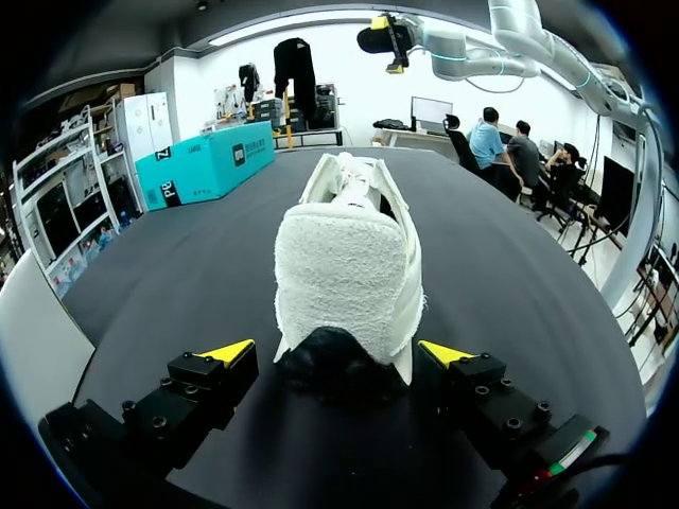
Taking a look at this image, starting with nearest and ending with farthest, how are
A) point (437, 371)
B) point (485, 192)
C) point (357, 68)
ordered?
1. point (437, 371)
2. point (485, 192)
3. point (357, 68)

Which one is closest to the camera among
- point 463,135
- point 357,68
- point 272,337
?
point 272,337

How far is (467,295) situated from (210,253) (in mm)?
307

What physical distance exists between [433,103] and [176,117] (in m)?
3.685

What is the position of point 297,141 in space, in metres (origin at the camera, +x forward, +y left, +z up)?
(2.897, 0.582, 1.719)

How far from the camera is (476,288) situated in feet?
0.641

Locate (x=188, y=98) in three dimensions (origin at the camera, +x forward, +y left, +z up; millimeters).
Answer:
(2134, 2256, 2448)

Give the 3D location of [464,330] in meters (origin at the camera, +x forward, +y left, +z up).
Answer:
(0.159, -0.105, -0.058)

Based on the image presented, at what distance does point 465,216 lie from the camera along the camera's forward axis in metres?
0.327

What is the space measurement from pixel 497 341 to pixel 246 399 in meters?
0.197

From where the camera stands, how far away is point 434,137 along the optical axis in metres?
2.224

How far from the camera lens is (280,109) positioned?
7.533 ft

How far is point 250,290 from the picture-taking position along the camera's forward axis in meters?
0.208

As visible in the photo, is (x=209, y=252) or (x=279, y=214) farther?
(x=279, y=214)

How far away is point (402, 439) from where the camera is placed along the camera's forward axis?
3.85 inches

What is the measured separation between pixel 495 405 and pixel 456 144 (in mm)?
2348

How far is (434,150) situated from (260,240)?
9.426ft

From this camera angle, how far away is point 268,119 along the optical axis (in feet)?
7.775

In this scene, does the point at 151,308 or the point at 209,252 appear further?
the point at 209,252

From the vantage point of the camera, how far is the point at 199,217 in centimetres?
36.8

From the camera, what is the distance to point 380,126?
241.7 centimetres

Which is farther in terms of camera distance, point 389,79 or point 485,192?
point 389,79

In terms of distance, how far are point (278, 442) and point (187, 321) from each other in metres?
0.141
